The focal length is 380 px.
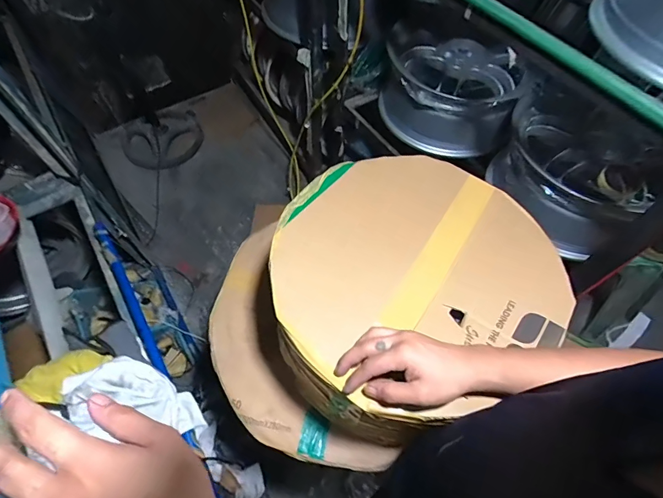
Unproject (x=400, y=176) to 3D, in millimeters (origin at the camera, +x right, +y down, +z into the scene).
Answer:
(125, -132, 691)

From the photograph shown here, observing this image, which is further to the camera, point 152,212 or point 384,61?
point 152,212

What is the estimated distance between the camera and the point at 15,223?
1.026 meters

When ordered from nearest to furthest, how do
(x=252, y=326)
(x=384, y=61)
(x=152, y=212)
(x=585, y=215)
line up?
1. (x=252, y=326)
2. (x=585, y=215)
3. (x=384, y=61)
4. (x=152, y=212)

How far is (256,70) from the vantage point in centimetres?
209.1

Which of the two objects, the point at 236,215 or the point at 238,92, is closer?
the point at 236,215

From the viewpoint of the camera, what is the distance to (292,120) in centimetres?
208.0

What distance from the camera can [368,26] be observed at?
4.319 ft

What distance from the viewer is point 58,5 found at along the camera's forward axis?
1.666 meters

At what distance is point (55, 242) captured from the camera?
5.385ft

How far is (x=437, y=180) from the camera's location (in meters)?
0.683

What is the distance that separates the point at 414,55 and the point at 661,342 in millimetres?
1786

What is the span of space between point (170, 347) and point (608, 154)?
1516mm

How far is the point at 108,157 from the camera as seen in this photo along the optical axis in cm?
211.8

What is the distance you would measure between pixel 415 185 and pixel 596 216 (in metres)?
0.541

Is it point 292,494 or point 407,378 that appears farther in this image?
point 292,494

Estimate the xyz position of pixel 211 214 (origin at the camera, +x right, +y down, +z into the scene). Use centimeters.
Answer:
(-63.5, -18.5, 202.0)

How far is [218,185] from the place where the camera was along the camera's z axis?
2.118m

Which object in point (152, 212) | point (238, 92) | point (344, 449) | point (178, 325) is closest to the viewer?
point (344, 449)

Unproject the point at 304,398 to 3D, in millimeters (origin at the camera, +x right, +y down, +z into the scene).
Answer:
(-50, 275, 706)

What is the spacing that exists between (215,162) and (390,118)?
131.6 cm

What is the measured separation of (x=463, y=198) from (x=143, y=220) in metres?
1.736

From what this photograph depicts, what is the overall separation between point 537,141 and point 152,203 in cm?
179.1
